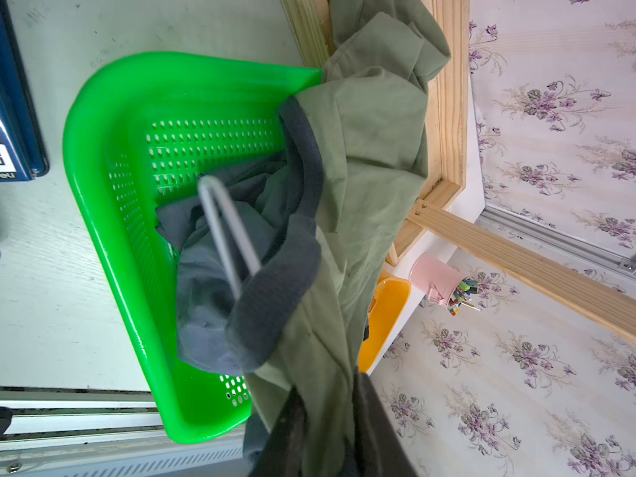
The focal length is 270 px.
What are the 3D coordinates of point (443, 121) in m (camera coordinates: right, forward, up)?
(0.232, 0.481, 0.203)

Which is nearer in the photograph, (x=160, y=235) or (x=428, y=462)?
(x=160, y=235)

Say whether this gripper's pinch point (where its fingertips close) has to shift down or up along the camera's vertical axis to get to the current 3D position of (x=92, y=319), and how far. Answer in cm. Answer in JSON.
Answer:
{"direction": "down", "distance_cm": 2.9}

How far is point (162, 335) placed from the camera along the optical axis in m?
0.250

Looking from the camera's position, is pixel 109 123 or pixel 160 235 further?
pixel 160 235

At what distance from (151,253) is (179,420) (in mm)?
159

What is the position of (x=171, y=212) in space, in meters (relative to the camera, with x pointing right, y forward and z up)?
(-0.141, 0.268, 0.024)

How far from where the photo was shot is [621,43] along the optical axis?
0.350 m

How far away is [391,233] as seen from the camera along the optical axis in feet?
0.745

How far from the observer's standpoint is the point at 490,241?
1.442 ft

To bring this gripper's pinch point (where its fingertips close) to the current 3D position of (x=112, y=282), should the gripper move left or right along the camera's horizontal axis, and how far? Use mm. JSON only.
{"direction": "left", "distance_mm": 145}

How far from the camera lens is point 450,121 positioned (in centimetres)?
47.0

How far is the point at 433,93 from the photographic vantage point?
0.444 m

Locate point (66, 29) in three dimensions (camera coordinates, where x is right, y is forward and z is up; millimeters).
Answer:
(-176, 197, 138)

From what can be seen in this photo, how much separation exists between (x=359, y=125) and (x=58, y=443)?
18.17 inches

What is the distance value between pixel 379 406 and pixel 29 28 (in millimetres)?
296

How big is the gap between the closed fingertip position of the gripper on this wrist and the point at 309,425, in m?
0.020

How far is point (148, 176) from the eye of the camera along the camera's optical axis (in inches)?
10.19

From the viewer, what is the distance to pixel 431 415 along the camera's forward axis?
776 millimetres

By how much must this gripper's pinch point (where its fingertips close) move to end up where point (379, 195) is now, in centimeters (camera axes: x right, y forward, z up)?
(4.5, 12.0, 8.2)

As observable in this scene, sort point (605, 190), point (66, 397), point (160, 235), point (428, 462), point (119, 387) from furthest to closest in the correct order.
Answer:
point (428, 462), point (605, 190), point (119, 387), point (66, 397), point (160, 235)

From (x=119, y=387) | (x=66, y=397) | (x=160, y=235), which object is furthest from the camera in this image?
(x=119, y=387)

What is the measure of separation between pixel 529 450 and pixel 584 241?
537mm

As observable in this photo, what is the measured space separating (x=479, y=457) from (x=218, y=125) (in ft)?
3.039

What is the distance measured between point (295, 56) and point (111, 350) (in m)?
0.367

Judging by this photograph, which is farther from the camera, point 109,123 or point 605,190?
point 605,190

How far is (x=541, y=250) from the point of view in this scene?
2.543 feet
